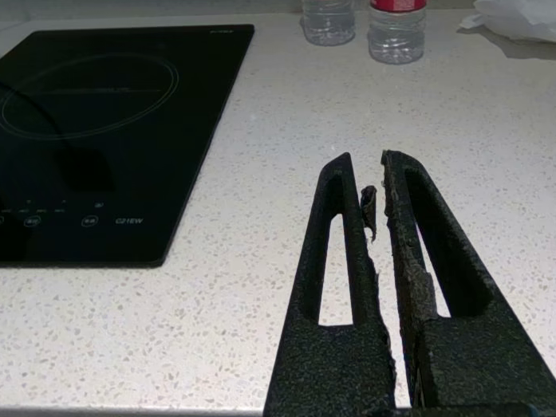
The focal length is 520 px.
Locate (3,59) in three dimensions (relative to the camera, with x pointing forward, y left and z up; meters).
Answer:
(0.651, 0.328, 0.180)

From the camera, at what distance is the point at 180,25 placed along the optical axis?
684 millimetres

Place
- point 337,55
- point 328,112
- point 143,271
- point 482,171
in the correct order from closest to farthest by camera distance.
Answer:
point 143,271, point 482,171, point 328,112, point 337,55

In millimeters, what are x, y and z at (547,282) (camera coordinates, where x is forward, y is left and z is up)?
(319, -174, -48)

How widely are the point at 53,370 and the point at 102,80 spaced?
1.172ft

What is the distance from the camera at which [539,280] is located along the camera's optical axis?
1.053 feet

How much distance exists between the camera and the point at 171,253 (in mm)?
378

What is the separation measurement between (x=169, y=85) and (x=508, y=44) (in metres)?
0.390

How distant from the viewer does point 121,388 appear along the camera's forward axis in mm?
304

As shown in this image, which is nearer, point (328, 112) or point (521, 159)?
point (521, 159)

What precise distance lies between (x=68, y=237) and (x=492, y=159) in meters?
0.338

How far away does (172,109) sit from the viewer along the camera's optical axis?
20.59 inches

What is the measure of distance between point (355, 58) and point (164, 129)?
23.4 cm

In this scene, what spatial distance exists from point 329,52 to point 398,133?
0.190 meters

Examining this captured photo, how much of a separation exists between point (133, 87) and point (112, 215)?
21.0 centimetres

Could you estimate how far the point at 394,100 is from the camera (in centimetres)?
50.5

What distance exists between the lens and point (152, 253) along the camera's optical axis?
373 mm

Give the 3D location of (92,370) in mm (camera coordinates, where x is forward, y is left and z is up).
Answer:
(315, 105, -93)

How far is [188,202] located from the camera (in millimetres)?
418

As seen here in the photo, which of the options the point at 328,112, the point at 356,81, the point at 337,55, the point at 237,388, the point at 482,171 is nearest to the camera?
the point at 237,388

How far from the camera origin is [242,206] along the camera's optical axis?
1.337 feet

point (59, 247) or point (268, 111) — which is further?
point (268, 111)

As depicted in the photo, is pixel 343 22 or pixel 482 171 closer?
pixel 482 171
